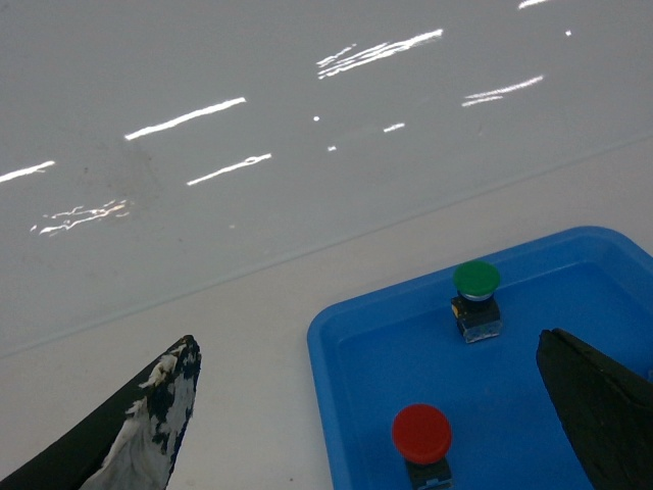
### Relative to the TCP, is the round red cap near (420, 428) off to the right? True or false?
True.

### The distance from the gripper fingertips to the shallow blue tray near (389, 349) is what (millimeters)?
308

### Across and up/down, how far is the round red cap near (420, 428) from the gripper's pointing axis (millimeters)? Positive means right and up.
49, -159

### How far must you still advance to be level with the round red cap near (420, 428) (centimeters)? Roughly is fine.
9

